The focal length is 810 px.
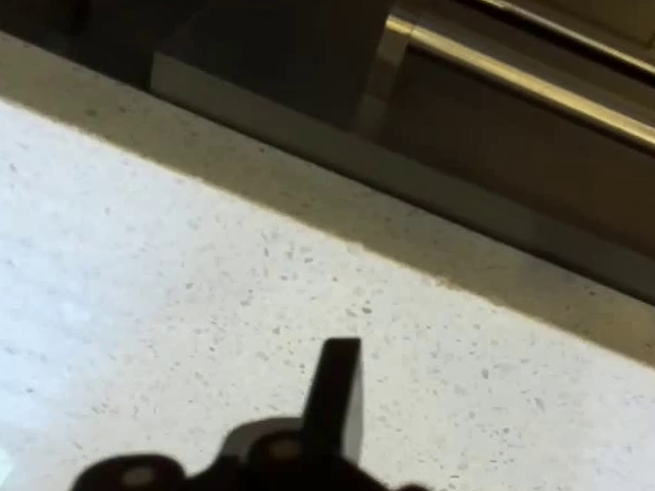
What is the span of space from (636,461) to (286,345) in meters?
0.14

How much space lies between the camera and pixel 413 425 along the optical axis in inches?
12.68

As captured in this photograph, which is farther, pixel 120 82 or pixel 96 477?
pixel 120 82

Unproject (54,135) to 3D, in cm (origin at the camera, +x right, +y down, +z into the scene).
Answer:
(-9.0, -3.6, 28.6)

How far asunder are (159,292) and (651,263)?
0.18 meters

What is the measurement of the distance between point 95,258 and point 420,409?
13.6cm

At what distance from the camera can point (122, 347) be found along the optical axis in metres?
0.34

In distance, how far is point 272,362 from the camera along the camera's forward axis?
32.4 centimetres

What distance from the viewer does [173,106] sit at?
0.991 feet

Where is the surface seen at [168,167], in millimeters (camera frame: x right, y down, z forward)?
(-52, -26, 282)

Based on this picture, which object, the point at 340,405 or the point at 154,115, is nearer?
the point at 340,405

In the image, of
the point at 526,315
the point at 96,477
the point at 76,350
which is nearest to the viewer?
the point at 96,477

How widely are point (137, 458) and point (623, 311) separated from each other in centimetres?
21.9

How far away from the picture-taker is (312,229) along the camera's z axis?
0.28m

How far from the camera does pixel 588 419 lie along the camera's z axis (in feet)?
0.96

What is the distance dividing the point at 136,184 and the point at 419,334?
0.11 metres

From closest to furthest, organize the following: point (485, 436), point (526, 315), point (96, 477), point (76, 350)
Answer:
point (96, 477), point (526, 315), point (485, 436), point (76, 350)

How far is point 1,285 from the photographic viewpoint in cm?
34.0

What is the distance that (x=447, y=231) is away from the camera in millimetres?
296

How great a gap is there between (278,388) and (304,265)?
6.7cm

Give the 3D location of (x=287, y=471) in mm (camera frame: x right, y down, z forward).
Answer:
(-5, 31, 110)

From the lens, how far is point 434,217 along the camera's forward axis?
30.0 cm

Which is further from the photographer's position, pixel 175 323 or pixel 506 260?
pixel 175 323
